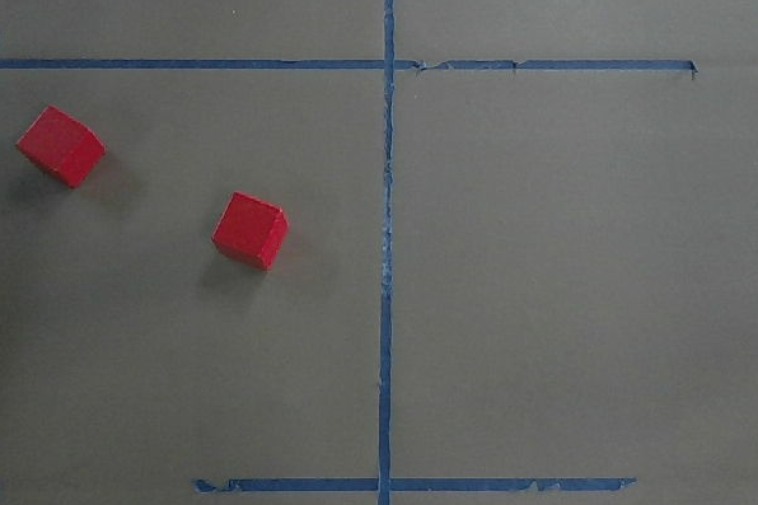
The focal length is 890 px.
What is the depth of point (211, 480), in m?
0.76
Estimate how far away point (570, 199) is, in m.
0.85
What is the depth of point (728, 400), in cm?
78.7
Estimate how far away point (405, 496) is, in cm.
75.7
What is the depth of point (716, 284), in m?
0.82
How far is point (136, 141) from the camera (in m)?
0.86
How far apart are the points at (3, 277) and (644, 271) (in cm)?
59.2
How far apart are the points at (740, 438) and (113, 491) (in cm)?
54.0
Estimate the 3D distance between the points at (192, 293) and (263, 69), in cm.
23.5
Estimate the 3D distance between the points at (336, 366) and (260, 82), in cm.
29.5
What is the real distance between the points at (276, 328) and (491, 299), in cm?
19.7
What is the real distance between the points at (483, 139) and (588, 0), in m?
0.20
